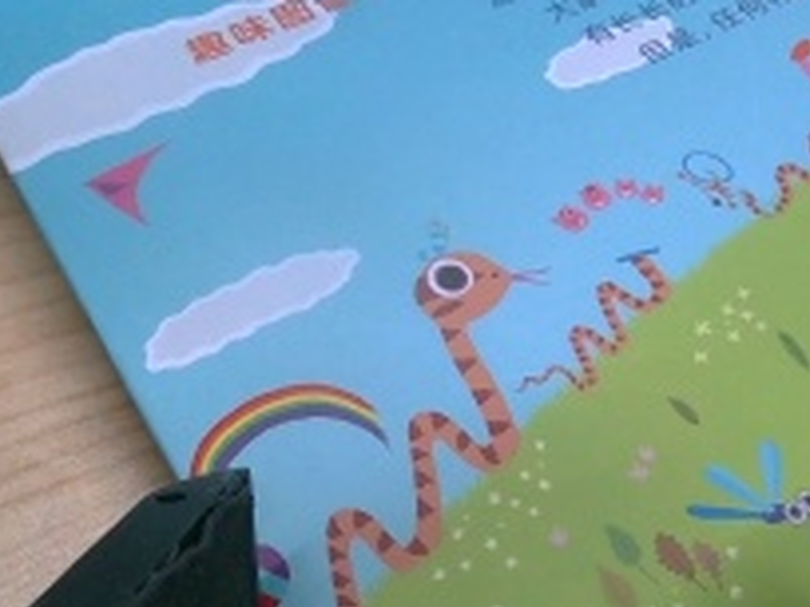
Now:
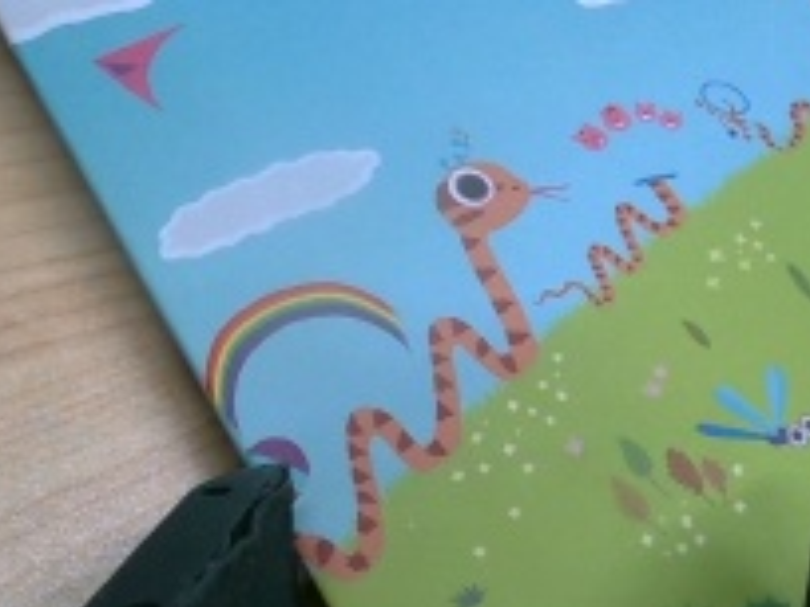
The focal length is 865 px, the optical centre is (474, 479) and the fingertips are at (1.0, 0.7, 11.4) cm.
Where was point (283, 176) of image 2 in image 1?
[265, 281]
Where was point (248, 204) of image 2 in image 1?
[231, 310]
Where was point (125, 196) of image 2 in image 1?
[113, 311]
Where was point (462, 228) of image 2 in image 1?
[442, 319]
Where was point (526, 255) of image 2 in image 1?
[506, 343]
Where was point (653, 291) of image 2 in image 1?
[638, 370]
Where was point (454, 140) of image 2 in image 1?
[433, 232]
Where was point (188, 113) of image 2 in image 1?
[174, 226]
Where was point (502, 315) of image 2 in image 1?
[482, 405]
